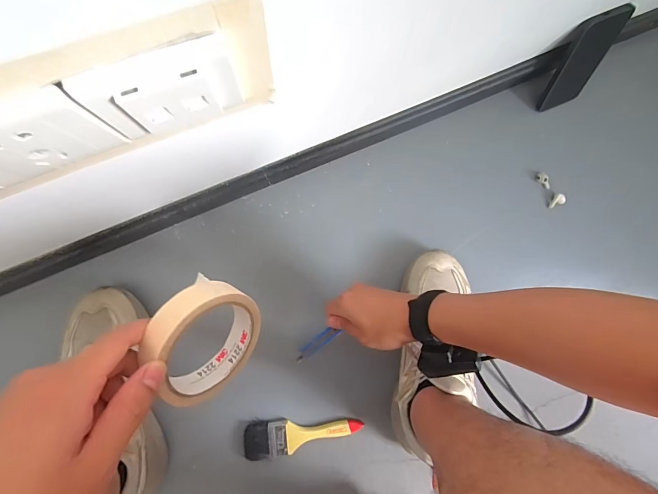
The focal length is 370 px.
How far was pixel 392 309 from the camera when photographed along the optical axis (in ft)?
1.408

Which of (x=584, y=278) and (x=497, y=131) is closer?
(x=497, y=131)

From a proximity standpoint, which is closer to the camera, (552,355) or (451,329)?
(552,355)

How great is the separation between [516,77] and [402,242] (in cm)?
30.1

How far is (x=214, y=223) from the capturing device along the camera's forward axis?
587 millimetres

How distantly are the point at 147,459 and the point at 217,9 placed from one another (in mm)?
556

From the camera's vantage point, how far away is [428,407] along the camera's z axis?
0.440 metres

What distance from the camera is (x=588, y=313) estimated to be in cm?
27.4

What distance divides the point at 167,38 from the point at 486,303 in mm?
334

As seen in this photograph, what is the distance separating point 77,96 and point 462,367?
40.6cm

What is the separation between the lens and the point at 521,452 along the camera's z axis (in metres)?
0.264

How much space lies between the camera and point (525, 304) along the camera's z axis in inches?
12.85

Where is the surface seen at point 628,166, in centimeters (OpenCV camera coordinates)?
(69.7, -18.8, 82.1)

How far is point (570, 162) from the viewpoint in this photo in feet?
2.994

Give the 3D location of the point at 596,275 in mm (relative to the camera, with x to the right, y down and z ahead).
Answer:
(569, 60, 768)

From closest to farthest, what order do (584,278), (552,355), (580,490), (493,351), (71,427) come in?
(580,490) → (71,427) → (552,355) → (493,351) → (584,278)

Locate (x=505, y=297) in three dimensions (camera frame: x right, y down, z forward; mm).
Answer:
(166, 46, 345)

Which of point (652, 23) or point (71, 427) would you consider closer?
point (71, 427)

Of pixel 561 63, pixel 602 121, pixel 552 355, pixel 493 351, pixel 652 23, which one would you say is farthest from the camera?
pixel 602 121

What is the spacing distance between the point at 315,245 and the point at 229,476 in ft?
1.218

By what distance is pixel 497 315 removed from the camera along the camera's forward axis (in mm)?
348

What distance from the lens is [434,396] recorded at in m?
0.453

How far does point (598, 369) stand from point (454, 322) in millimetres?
135
